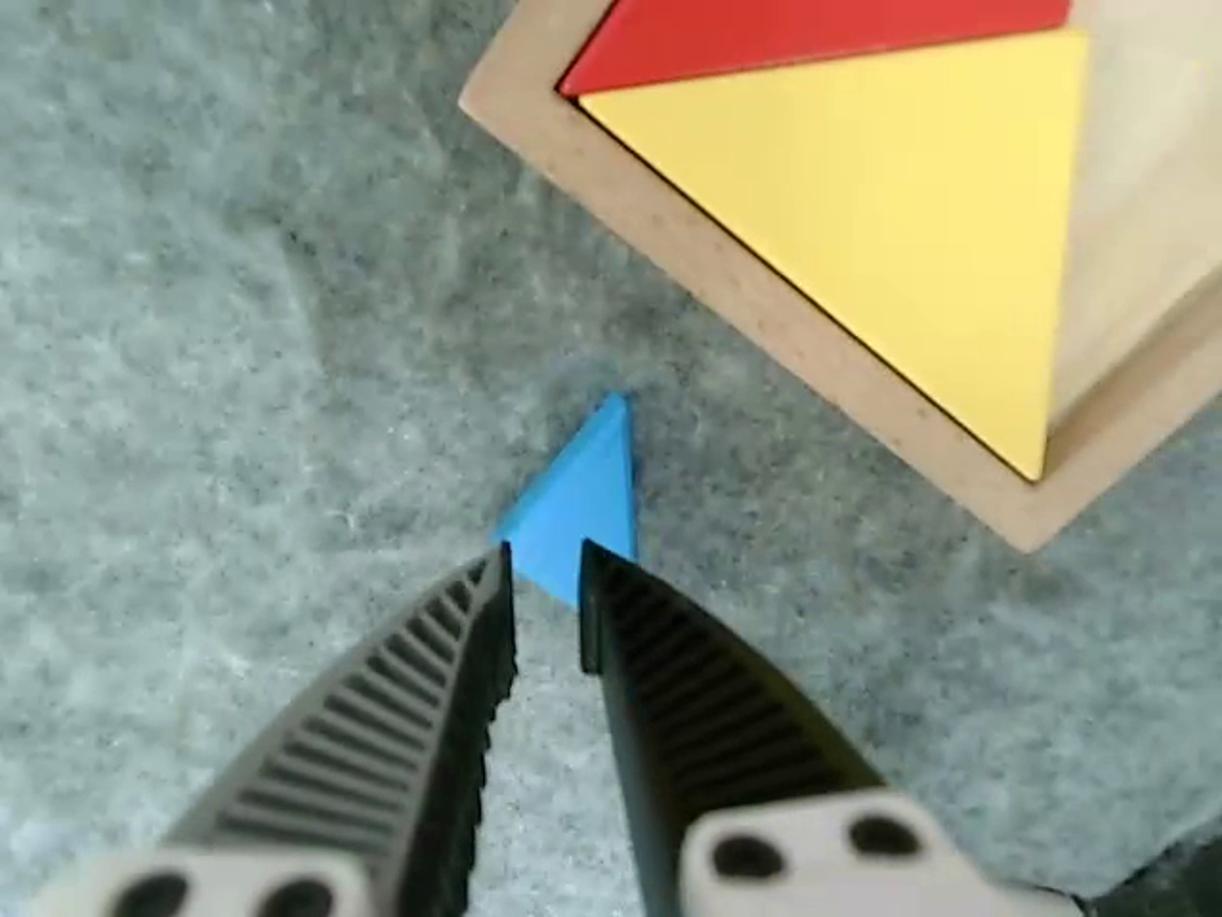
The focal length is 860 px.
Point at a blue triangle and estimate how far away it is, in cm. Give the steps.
Pixel: (583, 505)
Opposite edges: (550, 466), (635, 541)
Size in the image = sqrt((635 - 550)^2 + (541 - 466)^2) = 113 px
True size: about 2.0 cm
Depth = focal length * true size / size in the image = 860 * 2.0 / 113 = 15.2 cm
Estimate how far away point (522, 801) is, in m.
0.190
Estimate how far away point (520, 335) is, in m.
0.140
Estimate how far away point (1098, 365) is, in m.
0.139
